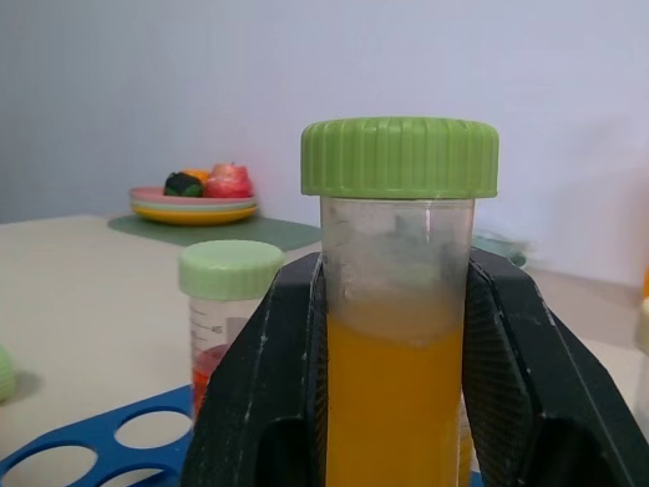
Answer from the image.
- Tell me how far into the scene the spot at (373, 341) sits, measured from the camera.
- 3.4 in
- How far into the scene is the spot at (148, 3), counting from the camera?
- 34.6 in
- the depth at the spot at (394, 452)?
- 3.5 in
